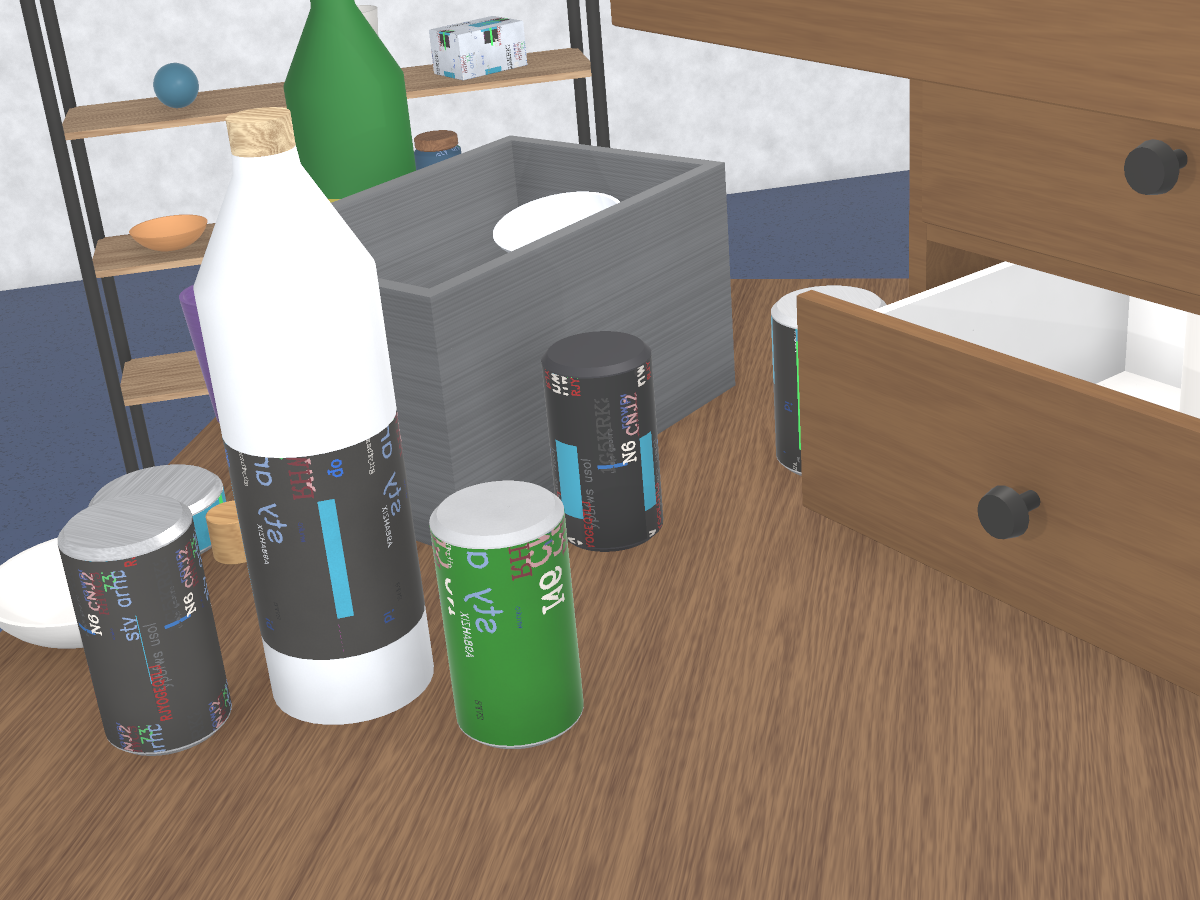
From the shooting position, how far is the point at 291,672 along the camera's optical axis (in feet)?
2.774

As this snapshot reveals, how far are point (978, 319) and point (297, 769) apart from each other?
0.504 metres

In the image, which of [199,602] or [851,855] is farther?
[199,602]

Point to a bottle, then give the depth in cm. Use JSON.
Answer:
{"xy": [311, 437], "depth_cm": 78.2}

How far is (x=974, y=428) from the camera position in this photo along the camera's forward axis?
2.803 feet

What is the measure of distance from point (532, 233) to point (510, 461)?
222mm

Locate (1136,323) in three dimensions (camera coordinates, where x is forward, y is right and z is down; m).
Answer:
(1.117, 0.368, -0.087)

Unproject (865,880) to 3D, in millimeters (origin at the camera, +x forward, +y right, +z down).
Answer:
(711, 116, 188)

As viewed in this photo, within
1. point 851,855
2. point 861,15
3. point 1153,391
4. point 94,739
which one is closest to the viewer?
point 861,15

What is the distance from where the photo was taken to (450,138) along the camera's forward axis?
2.142 metres

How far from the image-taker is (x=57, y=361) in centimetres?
337.8

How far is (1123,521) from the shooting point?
2.595 feet

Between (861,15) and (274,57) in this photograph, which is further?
(274,57)

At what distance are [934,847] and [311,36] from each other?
2.405ft

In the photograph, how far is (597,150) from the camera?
1.197 meters

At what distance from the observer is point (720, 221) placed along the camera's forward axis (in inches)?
45.37

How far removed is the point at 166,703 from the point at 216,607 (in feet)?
0.507

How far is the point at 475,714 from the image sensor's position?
813 mm
